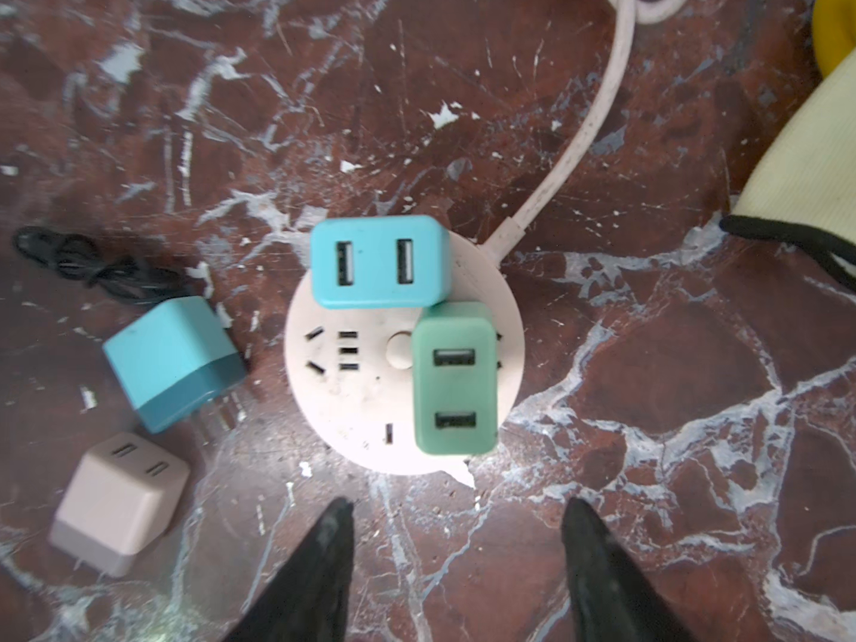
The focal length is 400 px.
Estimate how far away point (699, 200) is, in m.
0.18
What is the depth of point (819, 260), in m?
0.16
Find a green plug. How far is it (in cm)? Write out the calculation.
Pixel: (457, 377)
Opposite edges: (412, 378), (497, 378)
Span in pixels = 497 − 412 = 85 px
Real span ≈ 2.6 cm
Distance from the camera = focal length × real span ÷ span in pixels = 400 × 2.6 ÷ 85 = 12.2 cm
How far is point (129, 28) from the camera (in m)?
0.19
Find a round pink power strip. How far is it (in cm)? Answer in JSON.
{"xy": [368, 410], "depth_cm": 17.1}
